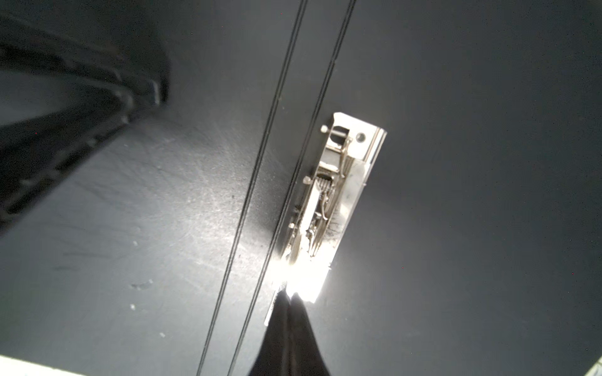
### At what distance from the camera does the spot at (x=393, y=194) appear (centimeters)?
Estimated at 11.3 centimeters.

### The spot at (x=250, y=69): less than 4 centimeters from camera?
no

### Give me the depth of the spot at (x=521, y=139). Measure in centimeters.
The camera is 10.6 centimeters from the spot at (x=521, y=139).

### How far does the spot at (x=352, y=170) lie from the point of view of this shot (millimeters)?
About 106 millimeters from the camera.

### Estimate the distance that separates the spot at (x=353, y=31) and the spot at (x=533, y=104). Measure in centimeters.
Estimated: 9.4 centimeters.

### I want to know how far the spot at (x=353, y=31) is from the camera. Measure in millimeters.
Somewhere near 94 millimeters.

